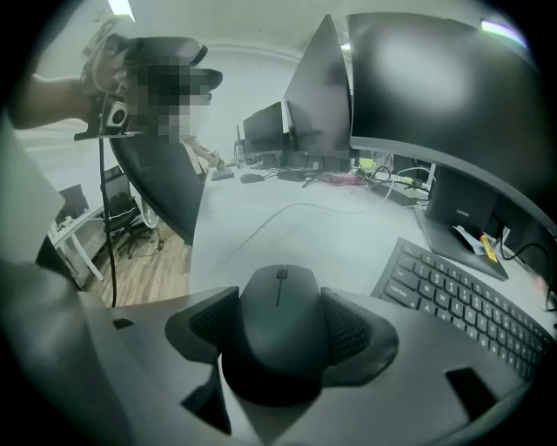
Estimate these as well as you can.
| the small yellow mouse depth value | can't see any small yellow mouse |
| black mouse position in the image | (278, 327) |
